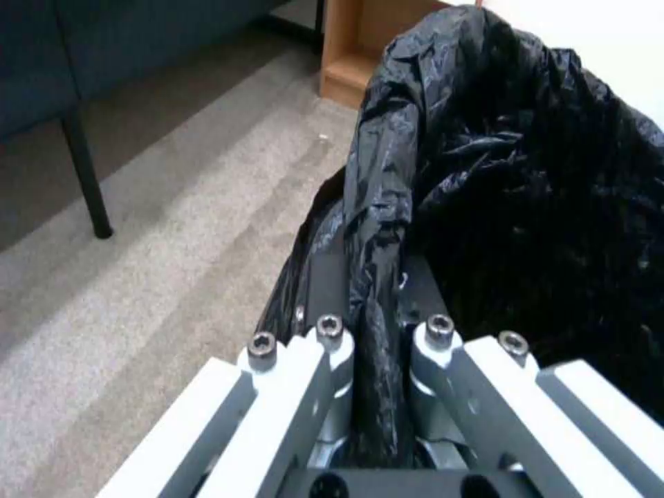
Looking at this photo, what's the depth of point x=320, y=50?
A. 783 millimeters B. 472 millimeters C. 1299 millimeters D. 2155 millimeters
C. 1299 millimeters

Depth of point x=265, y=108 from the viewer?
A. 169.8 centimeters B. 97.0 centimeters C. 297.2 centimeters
B. 97.0 centimeters

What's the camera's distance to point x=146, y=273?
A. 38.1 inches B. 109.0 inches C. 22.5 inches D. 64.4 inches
C. 22.5 inches

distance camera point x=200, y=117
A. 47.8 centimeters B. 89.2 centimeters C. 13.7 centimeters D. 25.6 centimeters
B. 89.2 centimeters

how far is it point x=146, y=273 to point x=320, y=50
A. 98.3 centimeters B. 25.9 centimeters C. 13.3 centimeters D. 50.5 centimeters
A. 98.3 centimeters

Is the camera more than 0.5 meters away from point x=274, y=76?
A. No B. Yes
B. Yes

